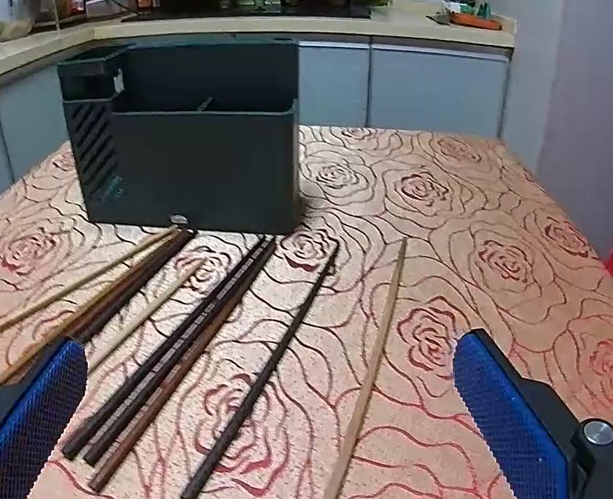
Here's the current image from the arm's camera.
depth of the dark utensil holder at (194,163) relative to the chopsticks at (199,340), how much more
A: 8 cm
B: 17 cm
A
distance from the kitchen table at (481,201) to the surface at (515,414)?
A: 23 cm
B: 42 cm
B
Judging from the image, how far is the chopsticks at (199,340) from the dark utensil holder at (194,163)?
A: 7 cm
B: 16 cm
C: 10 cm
B
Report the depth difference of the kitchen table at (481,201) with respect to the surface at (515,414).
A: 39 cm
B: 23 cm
A
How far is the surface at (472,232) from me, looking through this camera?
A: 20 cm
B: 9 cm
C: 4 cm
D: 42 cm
D
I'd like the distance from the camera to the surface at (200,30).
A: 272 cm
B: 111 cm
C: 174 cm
B
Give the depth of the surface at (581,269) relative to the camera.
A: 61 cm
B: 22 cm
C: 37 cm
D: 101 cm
C
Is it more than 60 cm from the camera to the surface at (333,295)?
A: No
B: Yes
A
